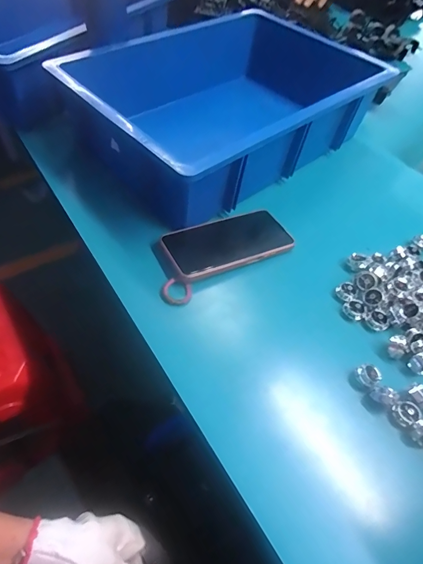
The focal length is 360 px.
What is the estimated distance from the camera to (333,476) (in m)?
0.73

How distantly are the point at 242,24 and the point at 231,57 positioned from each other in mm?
61

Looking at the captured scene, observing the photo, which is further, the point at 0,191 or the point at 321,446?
the point at 0,191

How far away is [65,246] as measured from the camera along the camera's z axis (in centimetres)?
134.7

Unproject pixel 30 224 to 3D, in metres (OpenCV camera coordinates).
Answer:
(-0.940, -0.294, 1.810)

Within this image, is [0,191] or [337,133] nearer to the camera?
[337,133]

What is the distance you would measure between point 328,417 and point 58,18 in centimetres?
120.3

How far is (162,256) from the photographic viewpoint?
48.5cm

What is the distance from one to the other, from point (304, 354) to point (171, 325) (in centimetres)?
30.9

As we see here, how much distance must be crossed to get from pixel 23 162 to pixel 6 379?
1.44 m

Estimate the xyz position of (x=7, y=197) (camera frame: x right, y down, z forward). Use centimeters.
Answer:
(-98.4, -39.9, 168.1)

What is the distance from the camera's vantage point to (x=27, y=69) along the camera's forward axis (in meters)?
0.55

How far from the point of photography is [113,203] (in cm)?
60.6

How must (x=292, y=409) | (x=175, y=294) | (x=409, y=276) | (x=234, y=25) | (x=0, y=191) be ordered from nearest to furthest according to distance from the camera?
(x=175, y=294) → (x=409, y=276) → (x=234, y=25) → (x=292, y=409) → (x=0, y=191)

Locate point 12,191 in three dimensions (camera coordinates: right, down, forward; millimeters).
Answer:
(-956, -428, 1677)

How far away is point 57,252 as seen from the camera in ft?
4.41

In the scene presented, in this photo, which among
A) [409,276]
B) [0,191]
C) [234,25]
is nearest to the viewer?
[409,276]

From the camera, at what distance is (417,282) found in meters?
0.47

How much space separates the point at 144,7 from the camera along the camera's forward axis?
0.75m

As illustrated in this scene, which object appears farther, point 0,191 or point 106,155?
point 0,191

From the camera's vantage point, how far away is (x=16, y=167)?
170.3 centimetres

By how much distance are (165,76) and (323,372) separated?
2.268ft

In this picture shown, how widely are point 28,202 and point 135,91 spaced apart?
1276 mm
